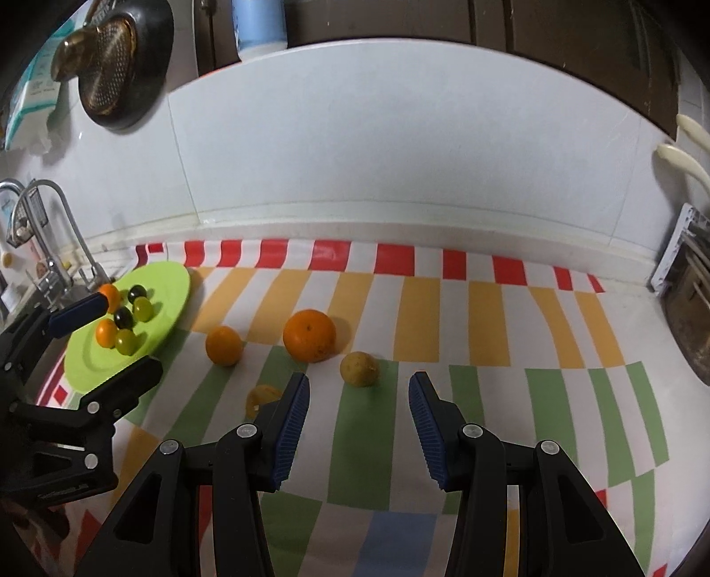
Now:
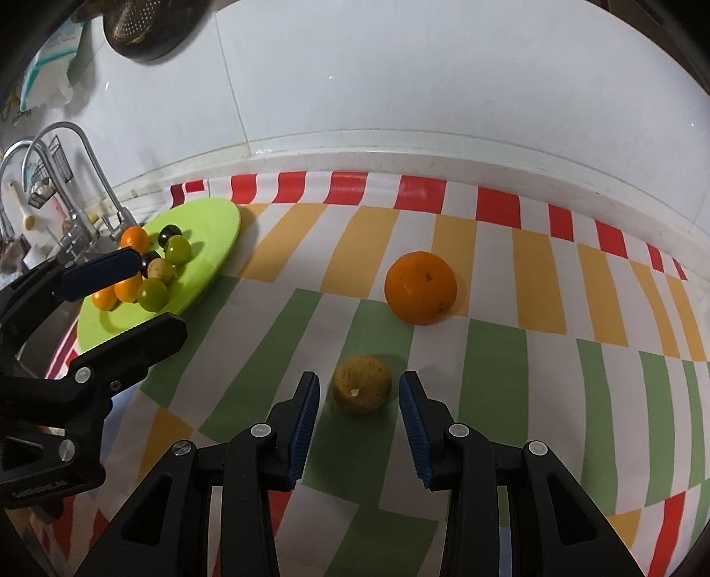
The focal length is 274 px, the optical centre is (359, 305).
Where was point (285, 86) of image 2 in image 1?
[222, 166]
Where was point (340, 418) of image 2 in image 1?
hidden
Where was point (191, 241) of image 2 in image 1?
[153, 300]
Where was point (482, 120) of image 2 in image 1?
[379, 186]
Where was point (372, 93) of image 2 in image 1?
[289, 172]
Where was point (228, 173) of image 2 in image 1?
[182, 238]
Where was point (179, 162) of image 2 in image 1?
[142, 225]
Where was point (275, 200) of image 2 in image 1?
[219, 264]
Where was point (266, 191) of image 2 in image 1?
[211, 256]
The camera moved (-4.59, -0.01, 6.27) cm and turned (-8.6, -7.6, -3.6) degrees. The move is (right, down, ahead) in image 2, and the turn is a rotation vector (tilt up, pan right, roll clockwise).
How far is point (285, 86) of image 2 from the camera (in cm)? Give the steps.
Match in image 1: (222, 166)
Lens distortion: too large to triangulate
Estimated depth ≈ 20.4 cm
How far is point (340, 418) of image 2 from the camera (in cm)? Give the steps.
Match in image 1: hidden, so can't triangulate
Estimated depth ≈ 12.9 cm
